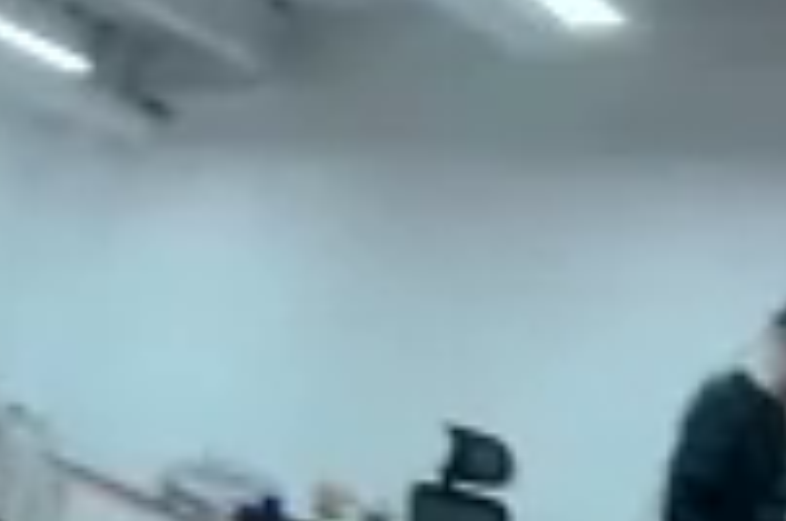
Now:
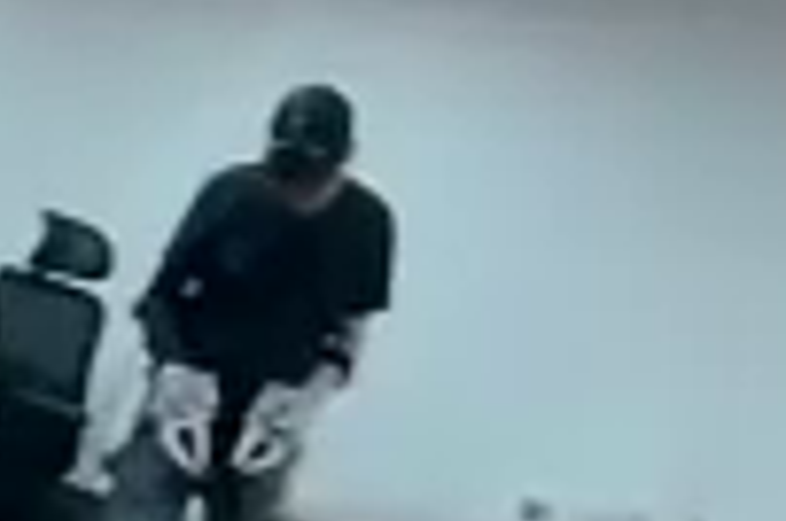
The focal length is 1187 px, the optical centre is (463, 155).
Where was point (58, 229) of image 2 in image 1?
[461, 441]
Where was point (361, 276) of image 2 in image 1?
[780, 454]
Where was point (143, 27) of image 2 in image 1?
[506, 229]
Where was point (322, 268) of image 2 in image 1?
[730, 459]
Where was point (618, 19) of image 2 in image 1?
out of view
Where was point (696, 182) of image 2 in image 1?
out of view
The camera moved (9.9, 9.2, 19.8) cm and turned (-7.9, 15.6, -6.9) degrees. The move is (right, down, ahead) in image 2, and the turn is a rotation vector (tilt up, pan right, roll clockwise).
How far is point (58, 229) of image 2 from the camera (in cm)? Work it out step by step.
Same point in image 1: (461, 441)
Lens distortion: too large to triangulate
Depth by eye: about 344.5 cm
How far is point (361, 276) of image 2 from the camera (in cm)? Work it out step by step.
Same point in image 1: (780, 454)
Lens distortion: too large to triangulate
Depth by eye: about 240.8 cm
